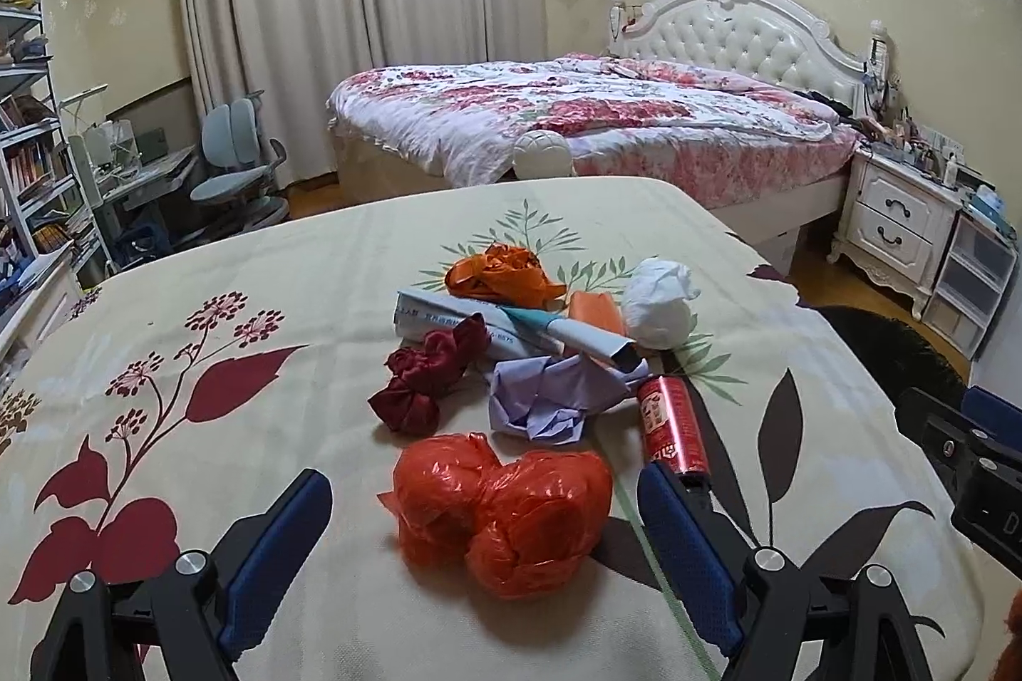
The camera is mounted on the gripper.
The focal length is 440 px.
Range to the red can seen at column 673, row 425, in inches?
6.2 in
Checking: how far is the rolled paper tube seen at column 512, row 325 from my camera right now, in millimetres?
224 mm
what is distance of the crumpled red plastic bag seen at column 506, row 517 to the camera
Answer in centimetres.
12.0 cm
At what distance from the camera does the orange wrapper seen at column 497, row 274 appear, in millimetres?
233 mm
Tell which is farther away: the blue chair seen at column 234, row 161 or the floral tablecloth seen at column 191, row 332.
the blue chair
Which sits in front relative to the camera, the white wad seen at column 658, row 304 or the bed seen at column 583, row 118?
the white wad
